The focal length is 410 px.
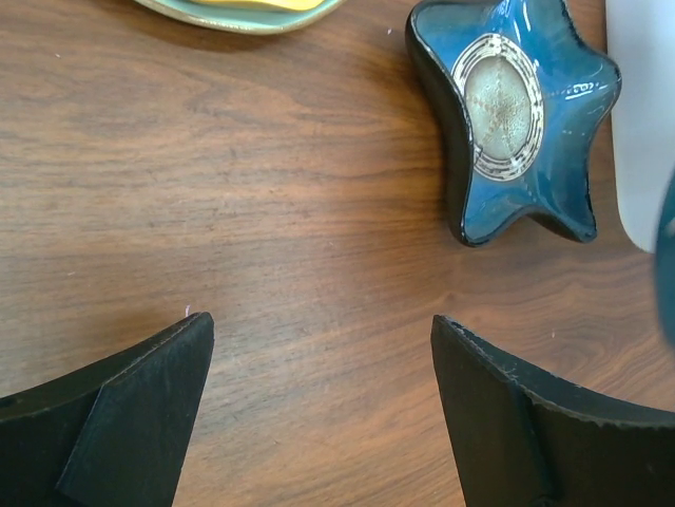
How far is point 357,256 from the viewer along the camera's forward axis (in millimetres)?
256

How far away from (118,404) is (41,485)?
22 mm

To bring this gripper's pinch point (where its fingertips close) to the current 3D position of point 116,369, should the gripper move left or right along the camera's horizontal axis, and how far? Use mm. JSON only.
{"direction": "left", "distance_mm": 43}

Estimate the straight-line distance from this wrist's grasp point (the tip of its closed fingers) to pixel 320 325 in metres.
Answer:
0.10

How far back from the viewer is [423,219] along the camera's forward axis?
0.28 meters

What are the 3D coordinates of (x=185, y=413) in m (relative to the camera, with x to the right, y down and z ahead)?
(-0.047, 0.046, 0.120)

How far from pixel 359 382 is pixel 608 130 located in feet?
1.12

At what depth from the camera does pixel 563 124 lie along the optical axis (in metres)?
0.33

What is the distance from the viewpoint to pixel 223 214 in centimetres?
21.4

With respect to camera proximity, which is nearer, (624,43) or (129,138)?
(129,138)

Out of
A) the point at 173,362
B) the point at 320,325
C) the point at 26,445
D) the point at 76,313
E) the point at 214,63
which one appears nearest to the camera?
the point at 26,445

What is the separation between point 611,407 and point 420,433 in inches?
9.39

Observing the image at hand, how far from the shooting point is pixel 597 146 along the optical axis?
1.259ft

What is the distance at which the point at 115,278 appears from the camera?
0.19m

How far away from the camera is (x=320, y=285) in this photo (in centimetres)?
24.3

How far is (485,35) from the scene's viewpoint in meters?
0.29

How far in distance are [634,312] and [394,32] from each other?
382mm

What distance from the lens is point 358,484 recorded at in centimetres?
26.3

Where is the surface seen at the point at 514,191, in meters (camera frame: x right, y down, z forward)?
(0.128, -0.049, 0.309)

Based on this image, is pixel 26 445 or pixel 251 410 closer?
pixel 26 445

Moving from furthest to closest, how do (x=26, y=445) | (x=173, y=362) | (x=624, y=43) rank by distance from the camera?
(x=624, y=43) → (x=173, y=362) → (x=26, y=445)

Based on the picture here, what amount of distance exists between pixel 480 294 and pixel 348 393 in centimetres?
12.8

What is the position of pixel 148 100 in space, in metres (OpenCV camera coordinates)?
(-0.093, -0.074, 0.194)

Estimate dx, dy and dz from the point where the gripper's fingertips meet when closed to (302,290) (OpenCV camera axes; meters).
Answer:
(-0.016, -0.005, 0.090)

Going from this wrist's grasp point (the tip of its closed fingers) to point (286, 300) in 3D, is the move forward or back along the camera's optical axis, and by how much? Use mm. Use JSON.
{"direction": "forward", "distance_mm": 85}

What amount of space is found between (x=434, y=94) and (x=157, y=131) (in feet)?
0.53

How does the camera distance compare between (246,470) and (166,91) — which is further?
(246,470)
